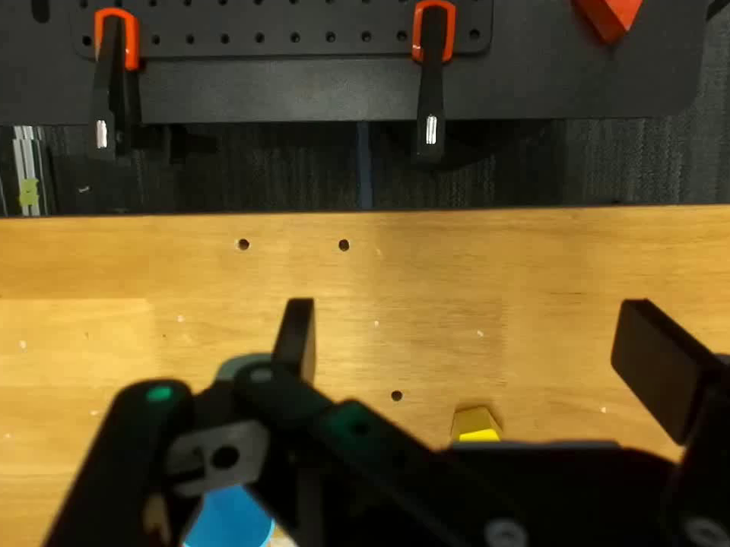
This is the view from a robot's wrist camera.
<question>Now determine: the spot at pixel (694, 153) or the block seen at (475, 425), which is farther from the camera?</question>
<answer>spot at pixel (694, 153)</answer>
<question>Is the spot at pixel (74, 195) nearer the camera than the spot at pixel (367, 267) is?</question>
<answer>No.</answer>
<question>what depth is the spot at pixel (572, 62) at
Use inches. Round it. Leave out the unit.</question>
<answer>16</answer>
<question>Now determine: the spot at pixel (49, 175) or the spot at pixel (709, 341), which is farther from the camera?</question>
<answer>spot at pixel (49, 175)</answer>
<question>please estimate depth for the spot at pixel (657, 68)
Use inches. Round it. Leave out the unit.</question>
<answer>16</answer>
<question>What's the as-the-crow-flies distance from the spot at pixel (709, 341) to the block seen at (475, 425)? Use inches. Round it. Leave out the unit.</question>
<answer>8</answer>
